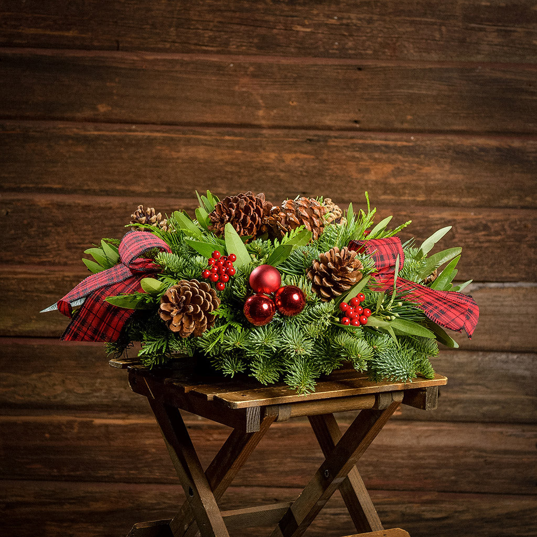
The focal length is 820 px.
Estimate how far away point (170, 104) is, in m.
1.78
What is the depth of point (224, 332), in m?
1.13
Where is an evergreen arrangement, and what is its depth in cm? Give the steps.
Pixel: (281, 291)
Endpoints: (84, 262), (461, 288)
Span in the image = √((461 − 84)² + (288 − 262)²) = 378 px
Actual span ≈ 53.2 cm
Distance from the camera = focal length × actual span / span in the image = 820 × 53.2 / 378 = 115.4 cm
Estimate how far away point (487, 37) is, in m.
1.80
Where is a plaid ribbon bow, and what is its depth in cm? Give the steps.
Pixel: (418, 293)
Endpoints: (351, 241), (474, 328)
Span in the image = √((474 − 351)² + (328 − 241)²) = 151 px
Actual span ≈ 21.8 cm
Distance from the camera = focal length × actual span / span in the image = 820 × 21.8 / 151 = 118.4 cm
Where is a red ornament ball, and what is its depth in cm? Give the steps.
Pixel: (289, 300)
Endpoints: (275, 303), (305, 297)
Span in the image = √((305 − 275)² + (303 − 297)²) = 31 px
Actual span ≈ 4.2 cm
Distance from the camera = focal length × actual span / span in the image = 820 × 4.2 / 31 = 111.1 cm
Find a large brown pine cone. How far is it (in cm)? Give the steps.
Pixel: (241, 214)
Endpoints: (210, 219), (271, 207)
Span in the image = √((271 − 210)² + (219 − 207)²) = 62 px
Actual span ≈ 9.5 cm
Distance from the camera = focal length × actual span / span in the image = 820 × 9.5 / 62 = 125.6 cm
